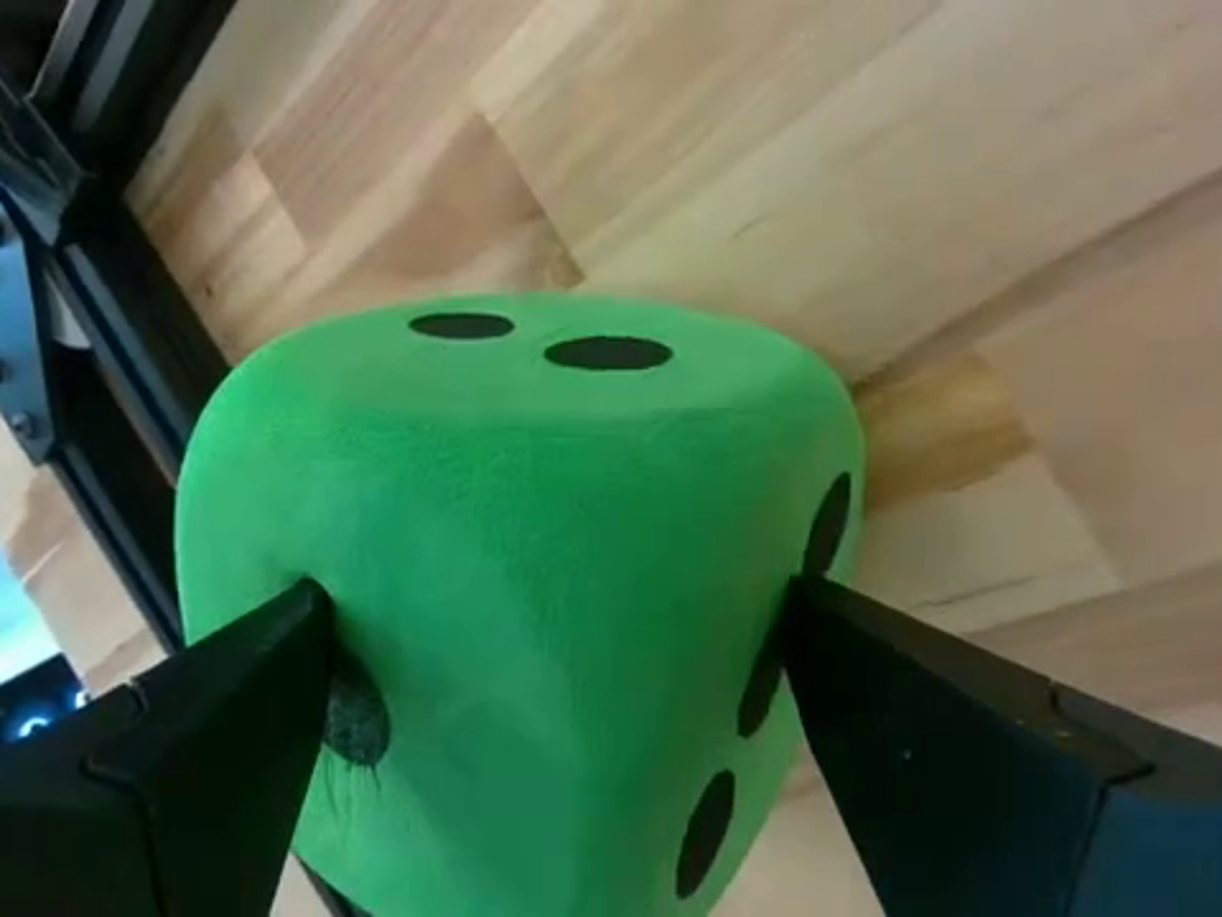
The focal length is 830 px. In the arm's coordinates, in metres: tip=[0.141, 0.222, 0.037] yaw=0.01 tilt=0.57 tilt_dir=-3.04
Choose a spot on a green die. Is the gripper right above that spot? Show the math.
Green die: pixel (765, 587)
Spot straight below the gripper: (566, 609)
Gap right in the picture ≈ 0.023 m
Gap up in the picture ≈ 0.010 m
Picture right, in the arm's axes = (cos(yaw), sin(yaw)) = (cos(0.01), sin(0.01)) = (1.000, 0.010)
Picture up, in the arm's axes = (-sin(yaw), cos(yaw)) = (-0.010, 1.000)
Move = gap right × picture right + gap up × picture up = 0.023 × (1.000, 0.010) + 0.010 × (-0.010, 1.000) = (0.023, 0.010) m
New position = tip + move = (0.141, 0.222) + (0.023, 0.010) = (0.164, 0.232) m
Distance to move = √(0.023² + 0.010²) = 0.025 m
Lined up (within 0.02 m)? 0.025 ≥ 0.02, so no
